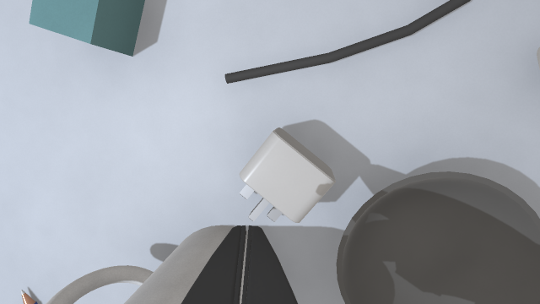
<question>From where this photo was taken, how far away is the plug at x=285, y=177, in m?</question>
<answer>0.144</answer>
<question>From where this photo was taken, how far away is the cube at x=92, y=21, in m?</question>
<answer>0.145</answer>
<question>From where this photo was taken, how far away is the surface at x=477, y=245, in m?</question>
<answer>0.167</answer>
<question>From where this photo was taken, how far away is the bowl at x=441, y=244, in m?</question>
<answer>0.171</answer>
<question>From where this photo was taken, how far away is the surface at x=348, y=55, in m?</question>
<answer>0.161</answer>
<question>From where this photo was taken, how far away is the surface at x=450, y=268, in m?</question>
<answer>0.173</answer>
